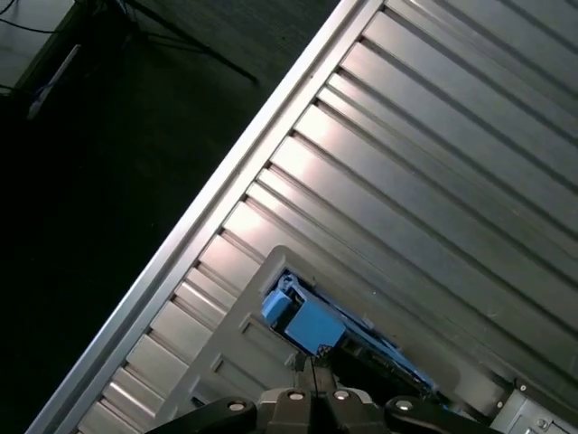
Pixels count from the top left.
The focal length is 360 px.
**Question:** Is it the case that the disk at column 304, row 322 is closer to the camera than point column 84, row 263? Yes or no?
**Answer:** Yes

